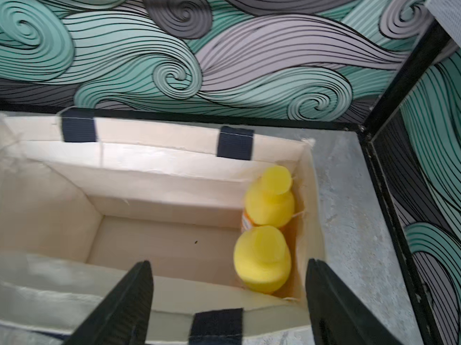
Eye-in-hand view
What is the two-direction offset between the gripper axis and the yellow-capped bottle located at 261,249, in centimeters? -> Right: 3.0 cm, down: 8.0 cm.
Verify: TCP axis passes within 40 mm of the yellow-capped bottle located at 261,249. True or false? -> False.
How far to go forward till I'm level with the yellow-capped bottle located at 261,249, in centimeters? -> About 7.9 cm.
